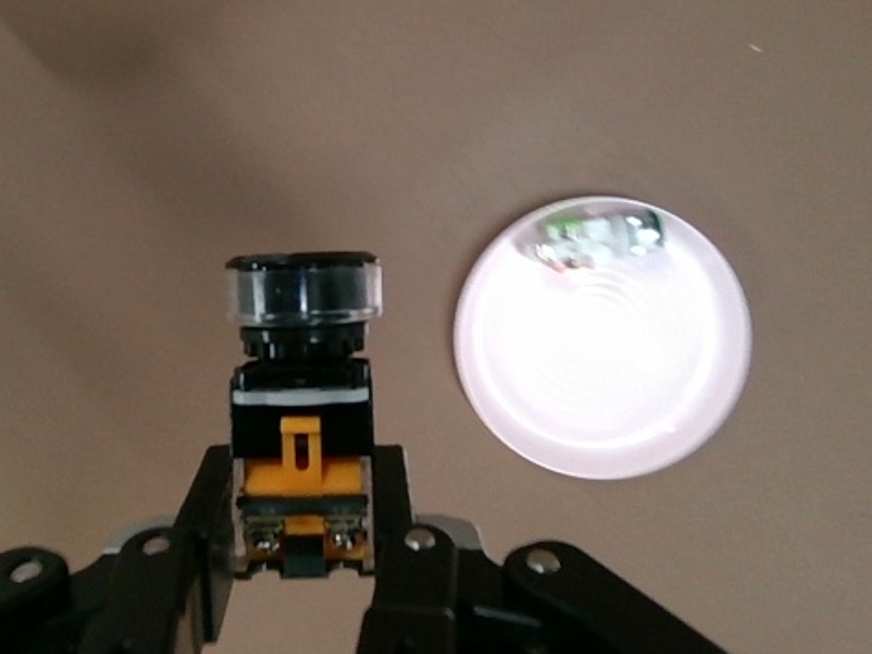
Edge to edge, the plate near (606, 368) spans 188 millimetres.
